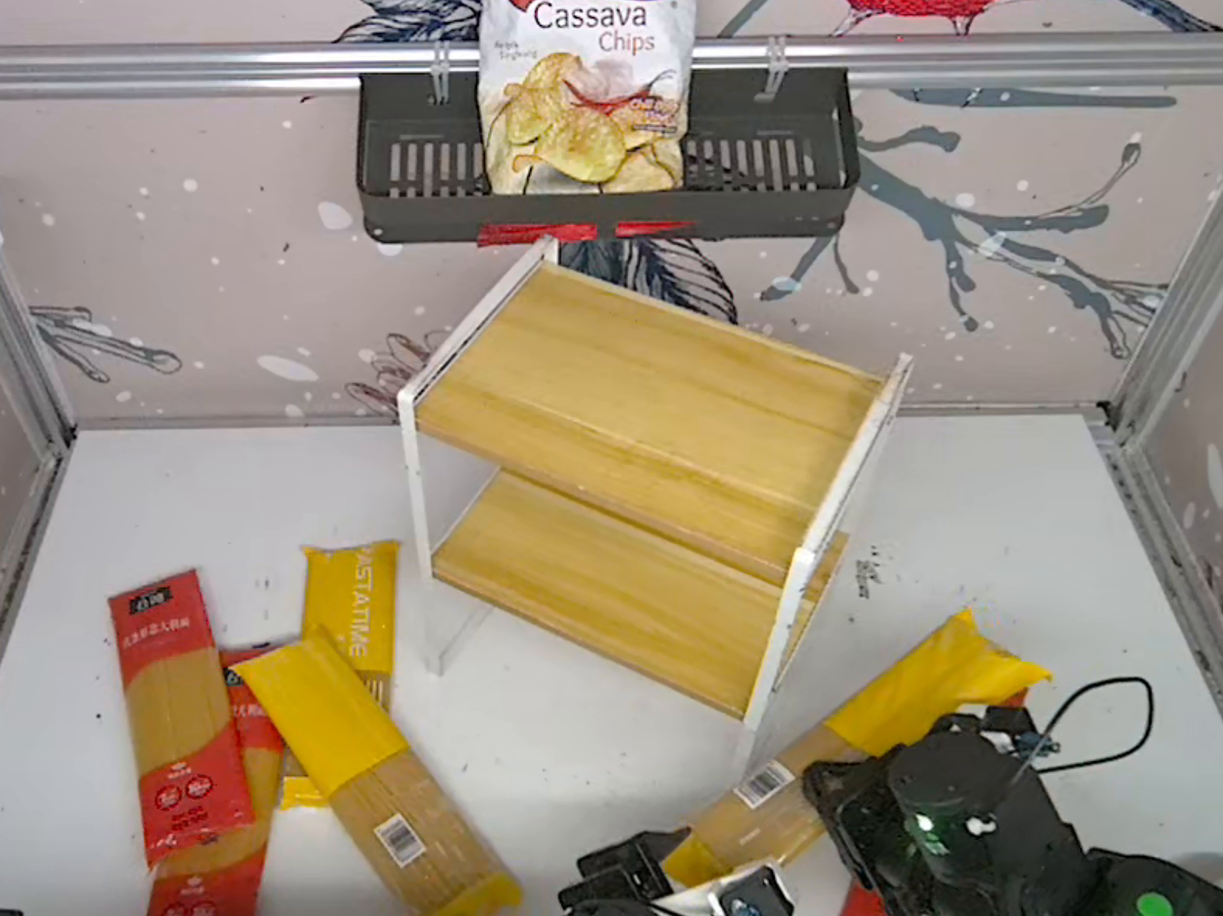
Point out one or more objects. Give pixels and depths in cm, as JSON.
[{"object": "wooden two-tier shelf rack", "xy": [653, 487], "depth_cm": 73.7}, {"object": "black wire hanging basket", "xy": [757, 148], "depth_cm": 96.6}, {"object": "horizontal aluminium frame bar", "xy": [1036, 48], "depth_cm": 94.2}]
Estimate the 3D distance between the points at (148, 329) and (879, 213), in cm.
75.6
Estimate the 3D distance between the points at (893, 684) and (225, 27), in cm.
75.9
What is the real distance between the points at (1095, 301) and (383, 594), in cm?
79.4
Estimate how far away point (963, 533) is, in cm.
114.5
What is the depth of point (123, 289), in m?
1.140
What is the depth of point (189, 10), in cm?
94.6
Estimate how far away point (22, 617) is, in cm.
107.9
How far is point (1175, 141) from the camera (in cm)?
102.8
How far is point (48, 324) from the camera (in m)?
1.178
